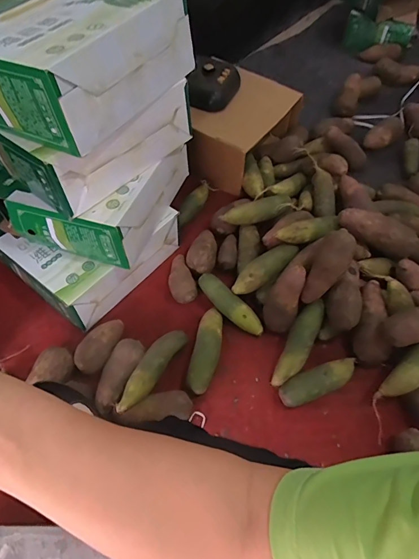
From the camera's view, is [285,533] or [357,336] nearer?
[285,533]

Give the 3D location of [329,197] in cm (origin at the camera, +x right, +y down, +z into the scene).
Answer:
(32.1, -21.9, 99.1)

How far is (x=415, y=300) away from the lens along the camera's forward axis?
0.826 meters

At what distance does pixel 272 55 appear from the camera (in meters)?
1.638

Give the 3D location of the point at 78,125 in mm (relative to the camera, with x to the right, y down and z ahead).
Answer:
(-205, -241, 578)

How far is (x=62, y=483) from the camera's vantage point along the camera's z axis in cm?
21.8

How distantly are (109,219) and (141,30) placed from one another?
0.330m

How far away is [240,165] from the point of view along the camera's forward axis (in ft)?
3.430

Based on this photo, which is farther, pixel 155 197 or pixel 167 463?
pixel 155 197

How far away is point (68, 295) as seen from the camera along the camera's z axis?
796 millimetres

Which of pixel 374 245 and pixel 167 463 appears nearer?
pixel 167 463

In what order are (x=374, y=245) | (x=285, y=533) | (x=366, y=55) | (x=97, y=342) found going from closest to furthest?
1. (x=285, y=533)
2. (x=97, y=342)
3. (x=374, y=245)
4. (x=366, y=55)

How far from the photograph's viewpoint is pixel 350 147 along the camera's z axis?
1.173 m

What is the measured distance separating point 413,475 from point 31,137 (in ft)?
2.320

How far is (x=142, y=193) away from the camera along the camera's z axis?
0.794m

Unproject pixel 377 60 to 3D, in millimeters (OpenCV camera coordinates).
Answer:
(679, -885, 1496)

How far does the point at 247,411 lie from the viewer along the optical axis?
0.804 metres

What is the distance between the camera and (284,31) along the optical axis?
5.348 ft

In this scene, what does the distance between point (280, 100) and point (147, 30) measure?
62.2 cm

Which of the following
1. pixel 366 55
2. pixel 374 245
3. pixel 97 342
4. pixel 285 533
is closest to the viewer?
pixel 285 533

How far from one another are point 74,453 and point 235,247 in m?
0.807

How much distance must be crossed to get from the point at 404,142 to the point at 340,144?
292mm

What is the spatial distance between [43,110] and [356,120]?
1.158m
